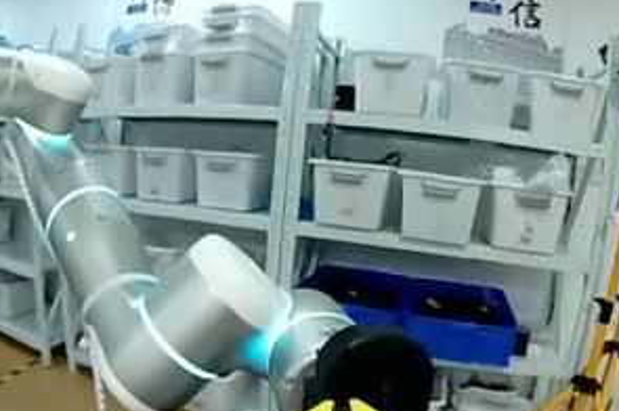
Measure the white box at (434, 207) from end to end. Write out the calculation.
True size ≈ 24.2 cm
Opposite edges: (403, 203), (474, 213)
Size in pixels = √((474 − 403)² + (213 − 203)²) = 72 px
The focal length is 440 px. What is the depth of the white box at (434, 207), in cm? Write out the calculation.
Depth = focal length × true size / size in pixels = 440 × 24.2 / 72 = 147.9 cm
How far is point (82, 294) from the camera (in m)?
0.371
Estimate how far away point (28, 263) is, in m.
2.034
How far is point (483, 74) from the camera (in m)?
1.445
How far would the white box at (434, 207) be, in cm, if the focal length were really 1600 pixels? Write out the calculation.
Depth = focal length × true size / size in pixels = 1600 × 24.2 / 72 = 537.8 cm
